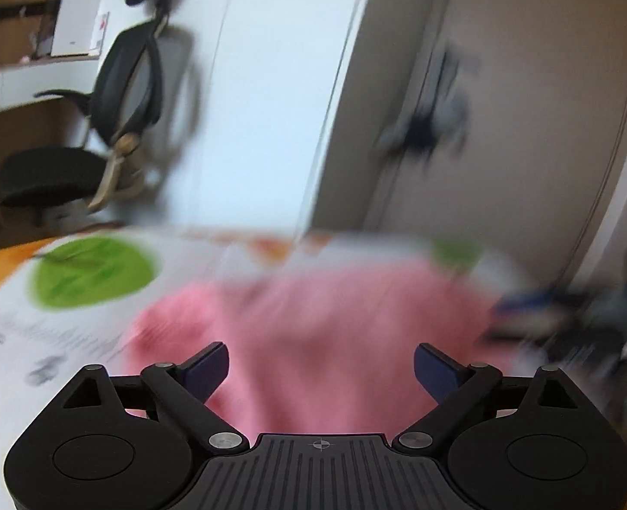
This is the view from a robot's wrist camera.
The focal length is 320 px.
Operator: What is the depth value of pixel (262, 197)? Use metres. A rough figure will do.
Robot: 0.82 m
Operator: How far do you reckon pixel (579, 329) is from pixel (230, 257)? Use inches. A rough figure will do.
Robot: 14 in
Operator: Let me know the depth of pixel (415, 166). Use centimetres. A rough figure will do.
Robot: 110 cm
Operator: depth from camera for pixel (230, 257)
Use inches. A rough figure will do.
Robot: 14 in
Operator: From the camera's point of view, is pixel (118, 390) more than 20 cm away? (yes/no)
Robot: No
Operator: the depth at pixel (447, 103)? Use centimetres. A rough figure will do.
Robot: 88 cm
